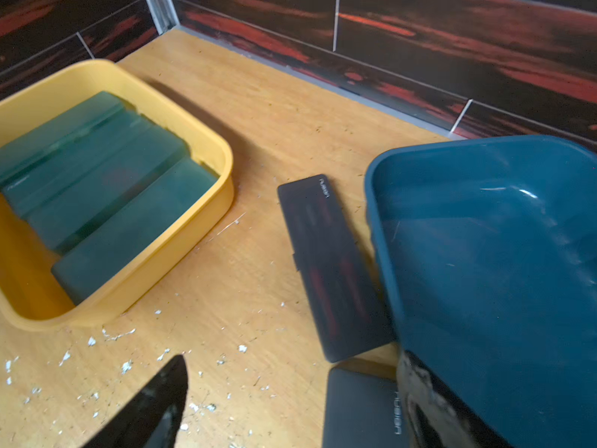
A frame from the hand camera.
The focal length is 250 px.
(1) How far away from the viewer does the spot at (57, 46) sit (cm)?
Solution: Estimated at 46.4 centimeters.
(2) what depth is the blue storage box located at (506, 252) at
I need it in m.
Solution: About 0.302 meters from the camera.
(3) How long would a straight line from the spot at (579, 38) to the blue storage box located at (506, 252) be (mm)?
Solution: Around 224 millimeters, point to point.
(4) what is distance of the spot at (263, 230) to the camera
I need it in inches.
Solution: Close to 12.6 inches.
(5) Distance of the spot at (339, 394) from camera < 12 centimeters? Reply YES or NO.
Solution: NO.
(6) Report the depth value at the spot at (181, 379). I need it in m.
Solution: Estimated at 0.090 meters.
